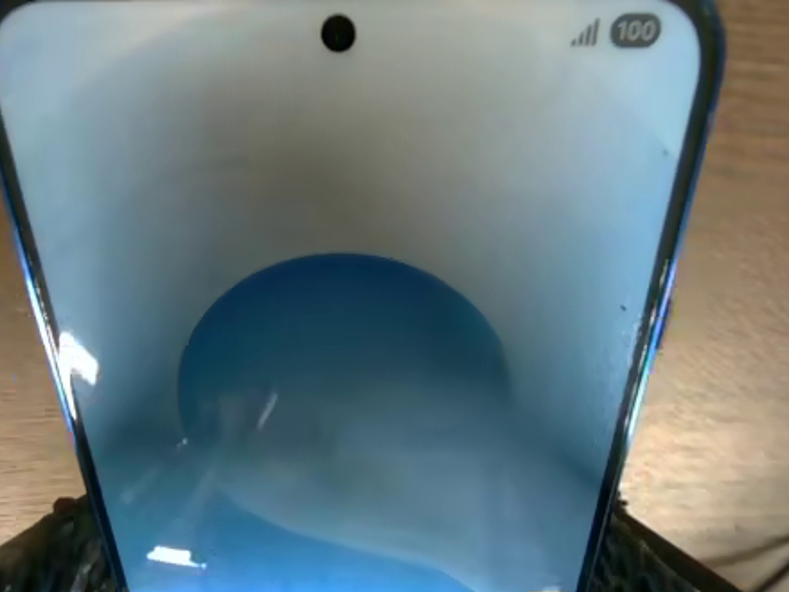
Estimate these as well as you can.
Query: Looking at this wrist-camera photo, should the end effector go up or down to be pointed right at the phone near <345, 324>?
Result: up
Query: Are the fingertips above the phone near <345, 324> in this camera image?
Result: no
